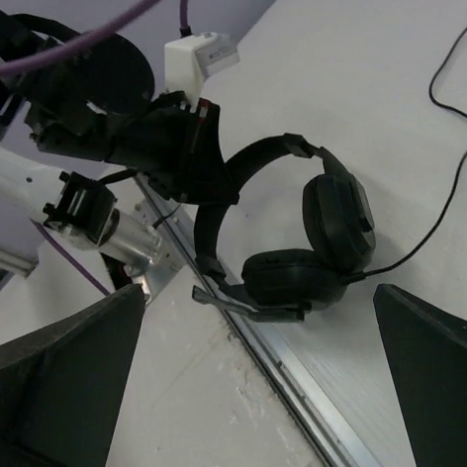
To drag the padded headband across to the earcup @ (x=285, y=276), does it go up or down in the image?
down
is the robot's gripper to the right of the earcup?
no
